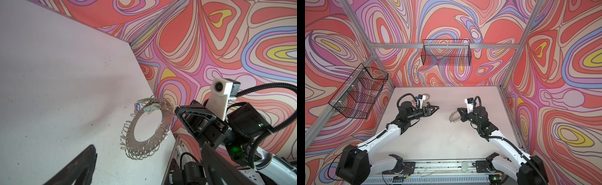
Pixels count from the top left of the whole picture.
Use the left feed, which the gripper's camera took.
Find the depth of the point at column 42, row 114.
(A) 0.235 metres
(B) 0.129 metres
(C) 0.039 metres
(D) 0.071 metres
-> A
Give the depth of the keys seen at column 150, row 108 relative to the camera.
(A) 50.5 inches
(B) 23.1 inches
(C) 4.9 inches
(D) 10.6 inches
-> D
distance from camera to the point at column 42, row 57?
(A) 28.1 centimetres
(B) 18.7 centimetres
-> A
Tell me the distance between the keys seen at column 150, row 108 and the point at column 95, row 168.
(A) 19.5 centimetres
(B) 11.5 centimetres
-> A
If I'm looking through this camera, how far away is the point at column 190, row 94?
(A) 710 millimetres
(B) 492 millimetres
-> A
